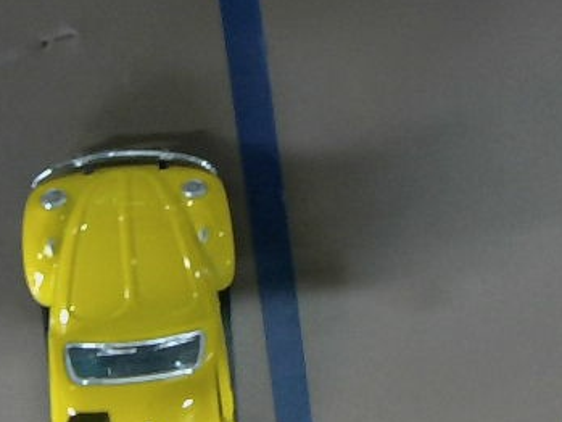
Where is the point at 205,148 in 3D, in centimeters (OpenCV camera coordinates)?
(-1.9, -1.6, 19.0)

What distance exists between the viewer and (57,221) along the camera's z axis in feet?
0.558

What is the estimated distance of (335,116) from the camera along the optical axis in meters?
0.193

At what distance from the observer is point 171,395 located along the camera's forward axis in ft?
0.547

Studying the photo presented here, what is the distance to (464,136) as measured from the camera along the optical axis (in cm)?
19.9

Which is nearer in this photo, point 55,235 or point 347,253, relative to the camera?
point 55,235

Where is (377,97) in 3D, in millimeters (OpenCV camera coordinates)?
(25, -30, 193)

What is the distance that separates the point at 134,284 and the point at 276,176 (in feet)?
0.162

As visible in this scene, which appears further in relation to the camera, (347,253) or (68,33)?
(347,253)

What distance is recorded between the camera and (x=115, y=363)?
0.164 metres

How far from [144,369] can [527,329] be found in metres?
0.112

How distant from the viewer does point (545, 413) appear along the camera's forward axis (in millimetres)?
222

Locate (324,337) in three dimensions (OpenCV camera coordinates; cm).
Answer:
(1.2, 3.4, 20.7)

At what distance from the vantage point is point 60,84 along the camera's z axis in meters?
0.182

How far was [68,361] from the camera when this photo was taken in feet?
0.538

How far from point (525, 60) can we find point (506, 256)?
0.054 metres

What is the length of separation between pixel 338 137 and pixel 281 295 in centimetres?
4.5

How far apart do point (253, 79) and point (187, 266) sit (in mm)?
52

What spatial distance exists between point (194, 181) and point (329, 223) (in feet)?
0.142

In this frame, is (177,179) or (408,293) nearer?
(177,179)

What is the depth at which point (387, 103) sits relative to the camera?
0.194 metres
